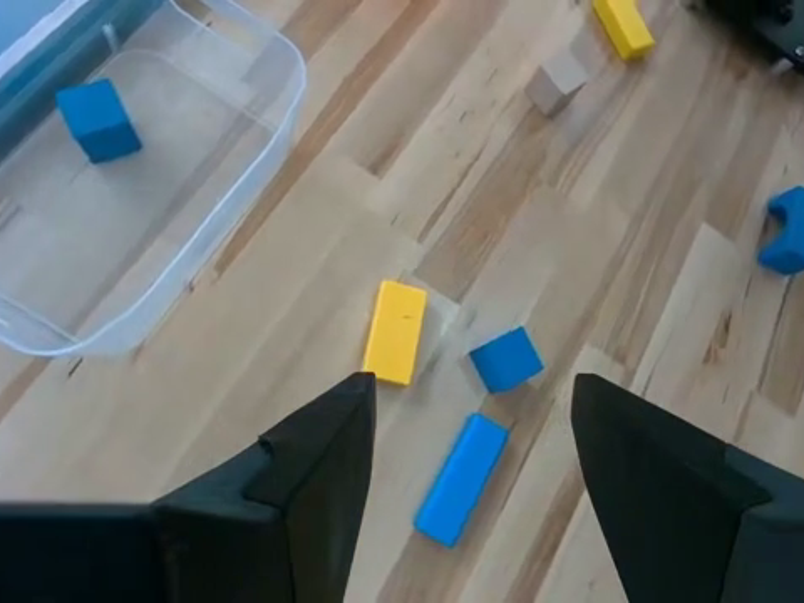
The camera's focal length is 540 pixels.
Looking at the image, the blue bar is positioned relative to the blue cube near (506, 359) in this vertical direction: down.
The translation of the blue cube near (506, 359) that puts it where the yellow block near (396, 329) is, in camera coordinates, is 2.6 inches left, 0.7 inches up and 0.1 inches forward.
